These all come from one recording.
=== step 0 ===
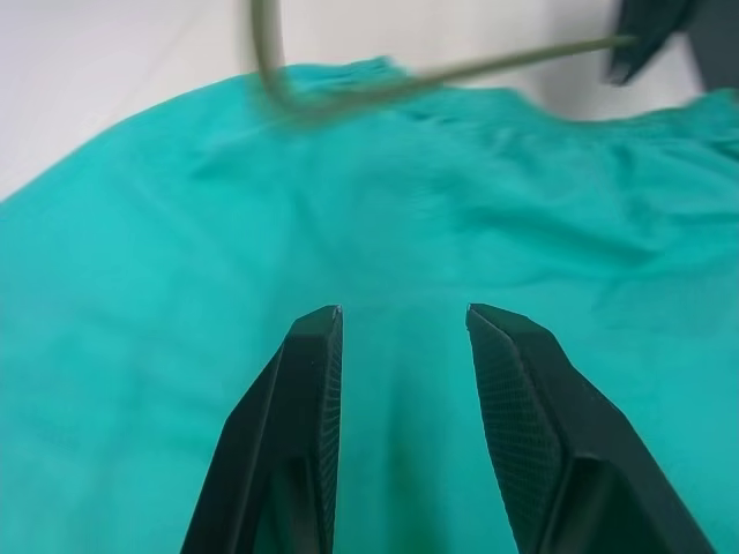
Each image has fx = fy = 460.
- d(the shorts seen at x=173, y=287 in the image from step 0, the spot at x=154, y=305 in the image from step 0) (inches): 0.4
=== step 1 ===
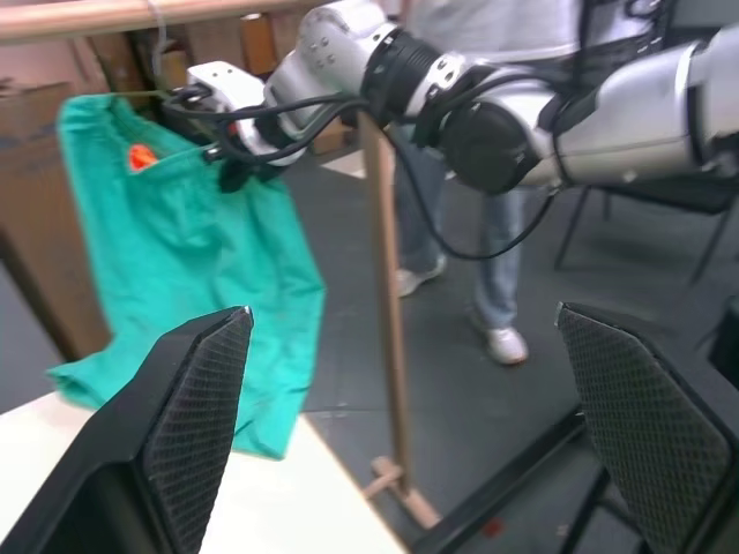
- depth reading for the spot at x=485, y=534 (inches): 36.9
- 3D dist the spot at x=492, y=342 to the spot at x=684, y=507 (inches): 53.1
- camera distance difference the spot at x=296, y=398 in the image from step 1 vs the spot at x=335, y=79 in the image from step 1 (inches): 3.1
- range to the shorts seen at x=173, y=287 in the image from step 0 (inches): 7.8
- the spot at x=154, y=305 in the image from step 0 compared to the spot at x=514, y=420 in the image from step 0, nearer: spot at x=514, y=420 in the image from step 0
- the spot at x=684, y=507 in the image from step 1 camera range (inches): 2.6
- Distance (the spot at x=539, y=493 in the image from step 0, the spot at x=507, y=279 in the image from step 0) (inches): 5.5
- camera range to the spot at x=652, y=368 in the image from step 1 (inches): 2.8
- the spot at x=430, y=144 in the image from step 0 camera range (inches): 8.7
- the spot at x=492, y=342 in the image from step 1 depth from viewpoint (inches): 53.8
